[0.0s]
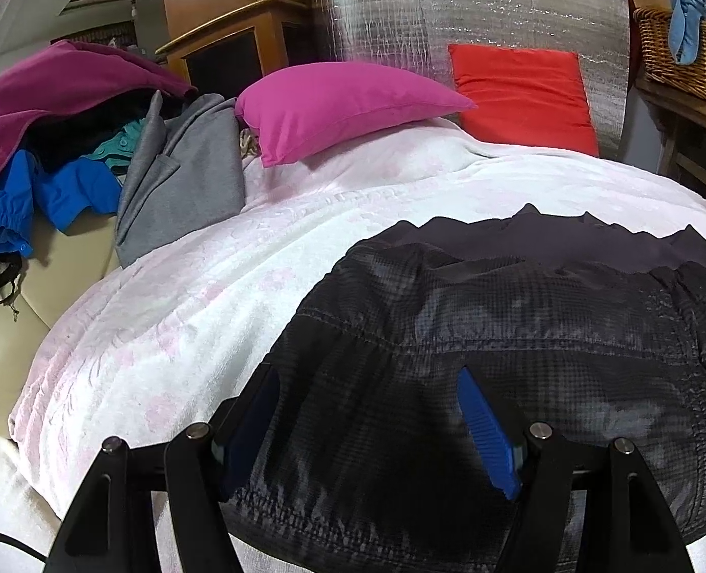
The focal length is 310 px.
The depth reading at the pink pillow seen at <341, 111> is 428 mm.
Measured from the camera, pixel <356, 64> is 480 mm away.
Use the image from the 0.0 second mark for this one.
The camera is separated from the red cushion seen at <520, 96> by 622 mm.
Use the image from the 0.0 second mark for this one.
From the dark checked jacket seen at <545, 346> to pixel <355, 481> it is 113 mm.
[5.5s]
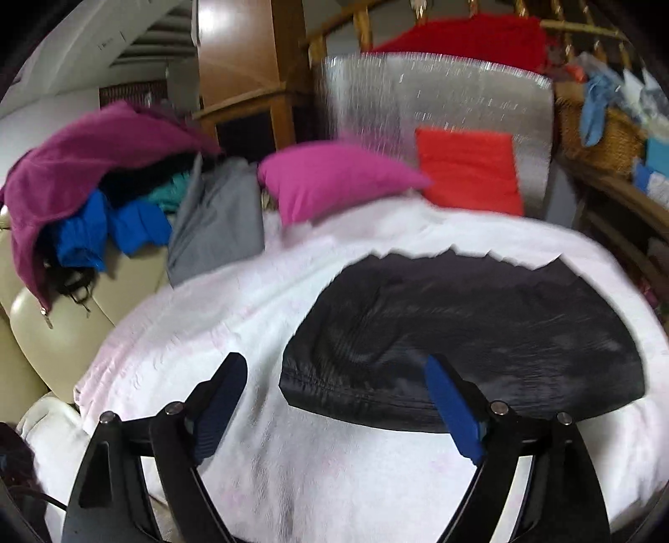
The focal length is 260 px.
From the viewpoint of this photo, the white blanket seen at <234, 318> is 405 mm away.
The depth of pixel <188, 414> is 65 mm.
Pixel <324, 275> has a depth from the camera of 485 mm.
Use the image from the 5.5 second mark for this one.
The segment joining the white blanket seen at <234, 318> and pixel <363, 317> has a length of 227 mm.
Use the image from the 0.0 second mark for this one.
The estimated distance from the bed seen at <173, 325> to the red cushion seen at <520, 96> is 889 mm.
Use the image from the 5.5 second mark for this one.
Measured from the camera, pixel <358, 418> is 226 mm away.
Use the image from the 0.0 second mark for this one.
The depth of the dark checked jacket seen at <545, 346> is 135 mm.
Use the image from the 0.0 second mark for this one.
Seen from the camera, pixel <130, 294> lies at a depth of 377 mm.
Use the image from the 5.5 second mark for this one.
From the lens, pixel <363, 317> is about 302 mm away.
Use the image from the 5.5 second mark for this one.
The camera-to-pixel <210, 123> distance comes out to 819 mm.
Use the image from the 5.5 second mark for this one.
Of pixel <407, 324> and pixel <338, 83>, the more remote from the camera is pixel <338, 83>.
